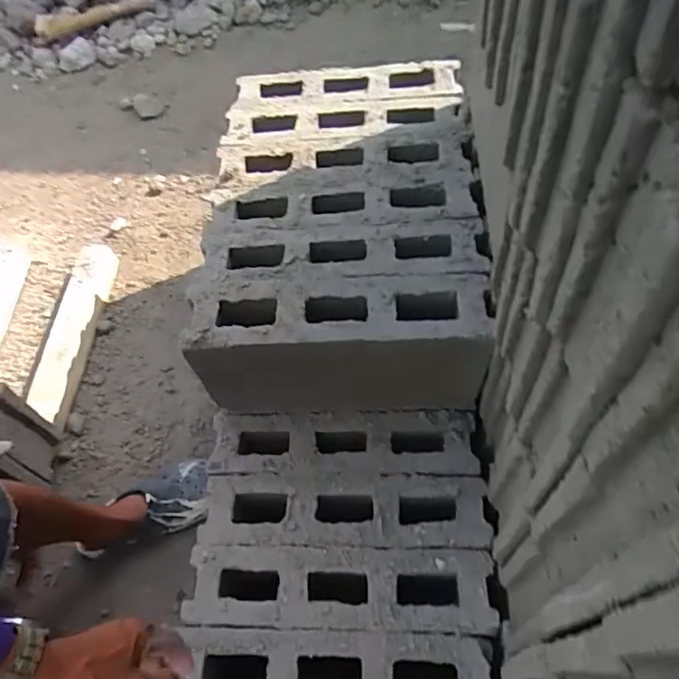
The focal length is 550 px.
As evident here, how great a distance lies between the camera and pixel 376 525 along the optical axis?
2.449 feet

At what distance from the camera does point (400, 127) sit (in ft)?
2.98

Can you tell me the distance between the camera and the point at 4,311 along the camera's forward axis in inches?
50.95

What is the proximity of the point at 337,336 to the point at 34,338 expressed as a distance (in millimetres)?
897

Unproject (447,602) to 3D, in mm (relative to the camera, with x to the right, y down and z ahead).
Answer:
(136, 332, 688)

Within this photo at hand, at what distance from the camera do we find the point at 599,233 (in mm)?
294

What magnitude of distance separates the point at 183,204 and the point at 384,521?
1.06m

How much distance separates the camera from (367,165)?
855 millimetres

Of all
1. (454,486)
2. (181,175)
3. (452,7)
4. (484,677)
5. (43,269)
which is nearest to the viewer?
(484,677)

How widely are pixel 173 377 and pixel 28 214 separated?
0.76 meters

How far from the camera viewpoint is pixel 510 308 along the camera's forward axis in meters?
0.57

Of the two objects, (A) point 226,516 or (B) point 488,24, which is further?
(A) point 226,516

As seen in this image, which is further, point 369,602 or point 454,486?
point 454,486

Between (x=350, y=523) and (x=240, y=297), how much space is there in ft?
1.13

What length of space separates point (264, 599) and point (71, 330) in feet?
2.54

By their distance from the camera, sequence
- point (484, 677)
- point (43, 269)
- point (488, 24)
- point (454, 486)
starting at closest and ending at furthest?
point (488, 24) < point (484, 677) < point (454, 486) < point (43, 269)

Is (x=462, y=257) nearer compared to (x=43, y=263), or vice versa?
(x=462, y=257)

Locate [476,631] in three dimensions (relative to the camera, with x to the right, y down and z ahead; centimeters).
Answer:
(16.8, 35.9, 67.0)

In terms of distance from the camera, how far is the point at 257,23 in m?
2.08

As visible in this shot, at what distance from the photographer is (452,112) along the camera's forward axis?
92.7 centimetres

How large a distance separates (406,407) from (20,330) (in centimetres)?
95.8

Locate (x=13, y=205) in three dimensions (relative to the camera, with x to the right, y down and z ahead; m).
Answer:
(-0.923, -0.380, 1.546)

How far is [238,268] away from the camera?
753 millimetres
